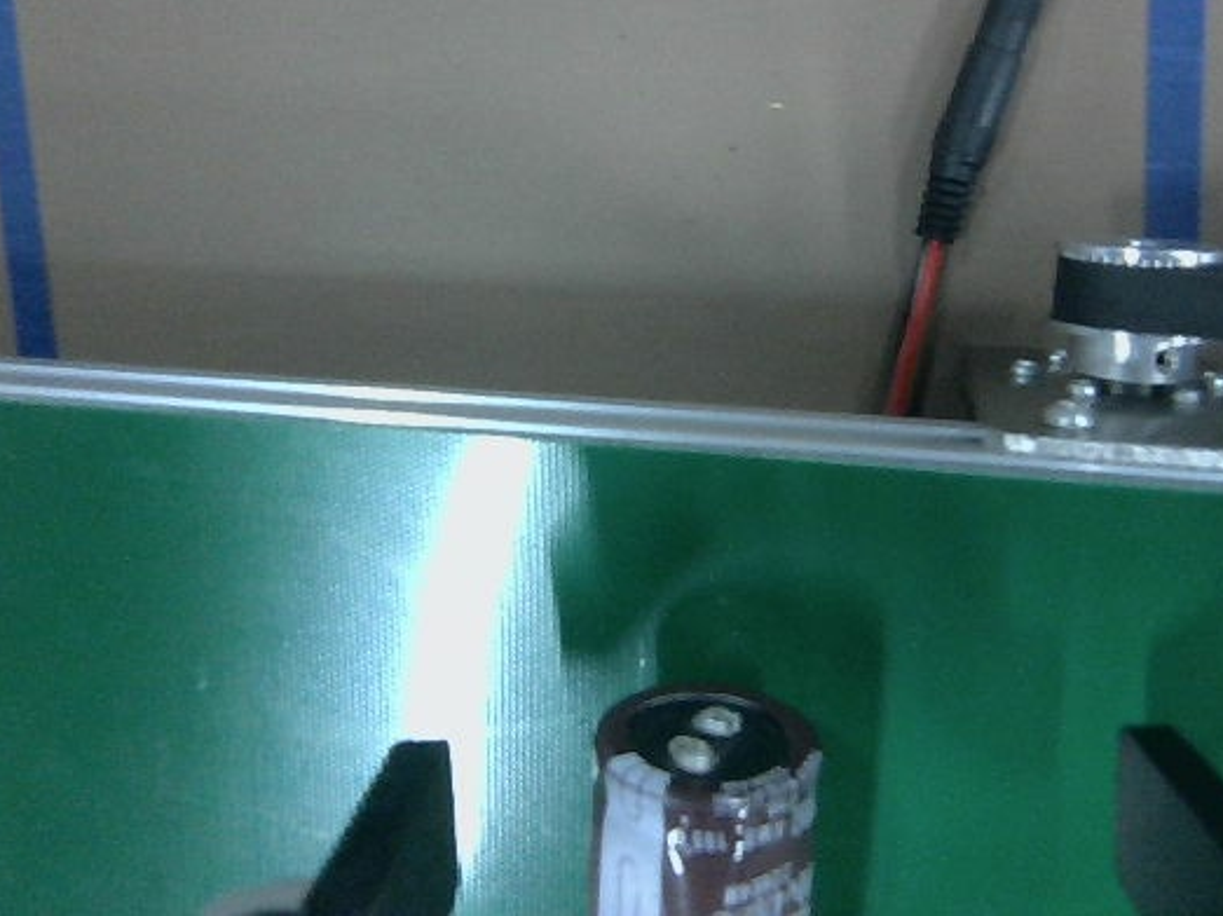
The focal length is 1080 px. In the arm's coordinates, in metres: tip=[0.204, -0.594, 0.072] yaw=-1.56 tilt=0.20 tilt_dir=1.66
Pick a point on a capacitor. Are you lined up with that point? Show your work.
Capacitor: pixel (708, 774)
Where the gripper would land: (778, 753)
Offset right in the picture ≈ -0.008 m
Offset up in the picture ≈ 0.003 m
Picture right, in the arm's axes = (cos(yaw), sin(yaw)) = (cos(-1.56), sin(-1.56)) = (0.011, -1.000)
Picture up, in the arm's axes = (-sin(yaw), cos(yaw)) = (1.000, 0.011)
Move = offset right × picture right + offset up × picture up = -0.008 × (0.011, -1.000) + 0.003 × (1.000, 0.011) = (0.003, 0.008) m
Goal = tip + move = (0.204, -0.594) + (0.003, 0.008) = (0.207, -0.586) m
Length of the move = √(0.003² + 0.008²) = 0.009 m
Lined up (within 0.02 m)? 0.009 < 0.02, so yes
